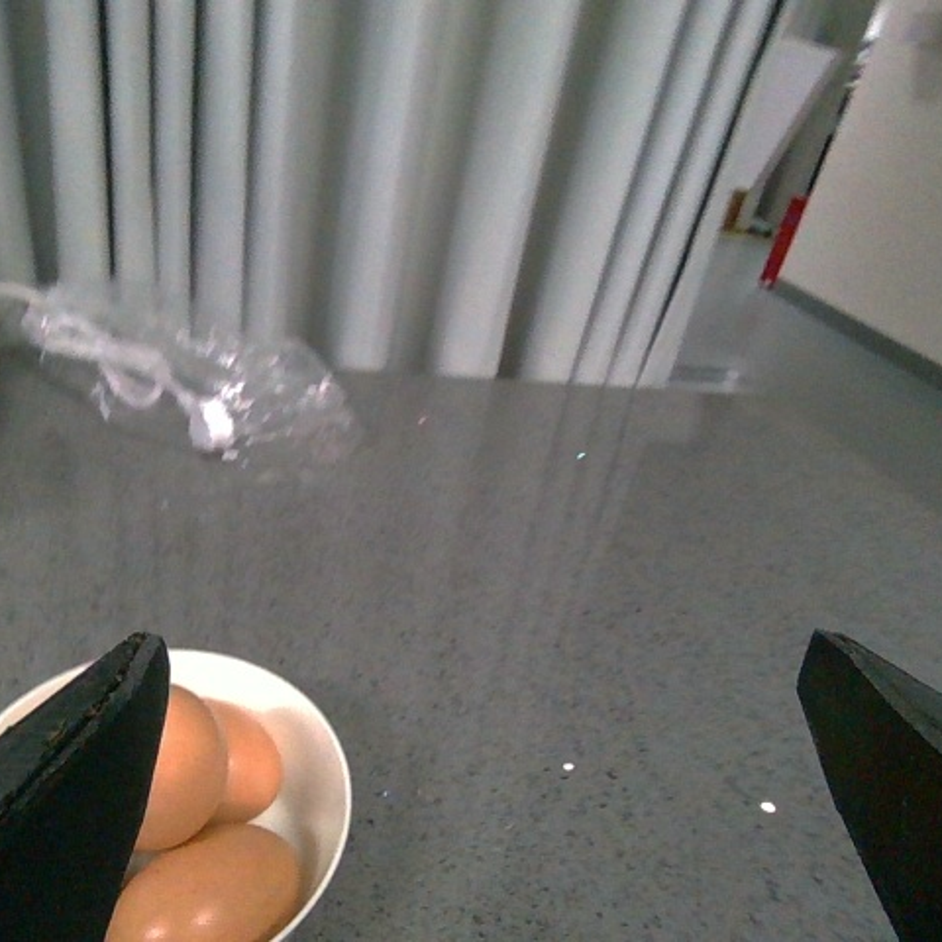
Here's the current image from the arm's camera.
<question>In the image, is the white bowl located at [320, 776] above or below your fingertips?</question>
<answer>below</answer>
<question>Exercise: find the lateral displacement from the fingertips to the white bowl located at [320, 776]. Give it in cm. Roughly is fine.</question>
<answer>left 4 cm</answer>
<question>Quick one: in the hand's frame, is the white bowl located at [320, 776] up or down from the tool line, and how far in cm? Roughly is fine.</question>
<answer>down 14 cm</answer>
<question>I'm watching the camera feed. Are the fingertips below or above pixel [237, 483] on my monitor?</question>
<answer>below</answer>
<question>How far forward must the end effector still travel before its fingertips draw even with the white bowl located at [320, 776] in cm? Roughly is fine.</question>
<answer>10 cm</answer>
